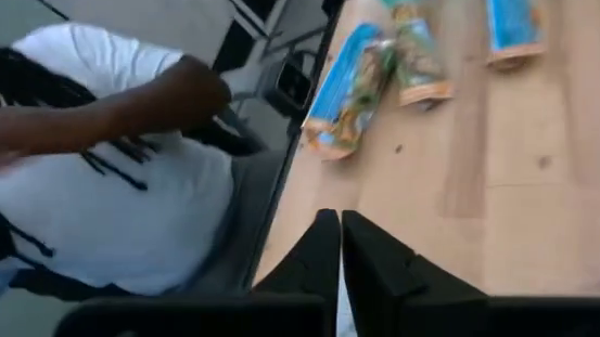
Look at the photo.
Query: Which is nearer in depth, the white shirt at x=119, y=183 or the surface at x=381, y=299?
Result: surface at x=381, y=299
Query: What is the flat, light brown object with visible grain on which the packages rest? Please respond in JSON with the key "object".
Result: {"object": "wooden tabletop"}
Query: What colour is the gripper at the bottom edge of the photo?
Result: Black
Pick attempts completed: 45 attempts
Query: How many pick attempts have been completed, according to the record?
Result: The record states that 45 attempts have been completed.
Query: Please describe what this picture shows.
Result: The picture shows a blurry, tilted view of a wooden surface with several colourful packages on it, a dark gripper at the bottom edge, and a person seated at the left.
